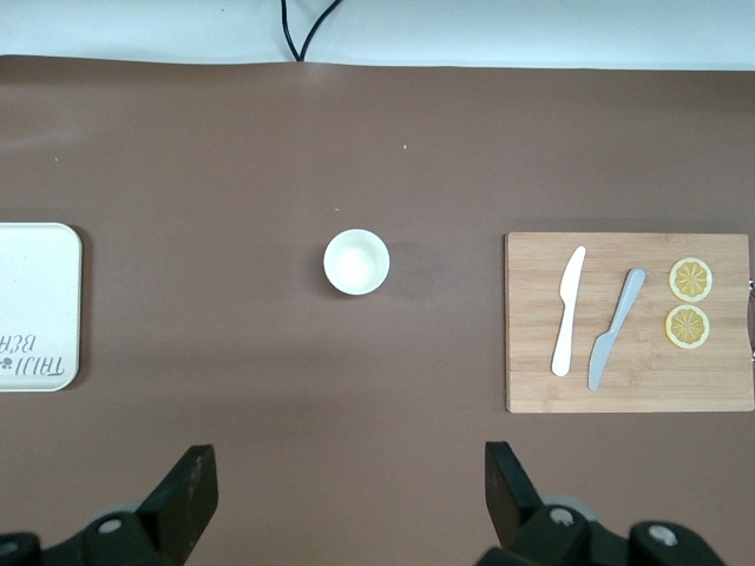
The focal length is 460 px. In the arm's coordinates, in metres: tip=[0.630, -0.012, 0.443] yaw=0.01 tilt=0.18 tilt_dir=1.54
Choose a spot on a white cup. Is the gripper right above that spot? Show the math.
White cup: at (358, 260)
Where the gripper would land: (367, 351)
Gap right in the image ≈ -0.010 m
Gap up in the image ≈ 0.115 m
Image right, in the arm's axes = (cos(yaw), sin(yaw)) = (cos(0.01), sin(0.01)) = (1.000, 0.010)
Image up, in the arm's axes = (-sin(yaw), cos(yaw)) = (-0.010, 1.000)
Move = gap right × image right + gap up × image up = -0.010 × (1.000, 0.010) + 0.115 × (-0.010, 1.000) = (-0.011, 0.115) m
Target = tip + move = (0.630, -0.012) + (-0.011, 0.115) = (0.619, 0.103) m
Distance to move = √((-0.011)² + 0.115²) = 0.116 m
Lined up (within 0.02 m)? 0.116 ≥ 0.02, so no
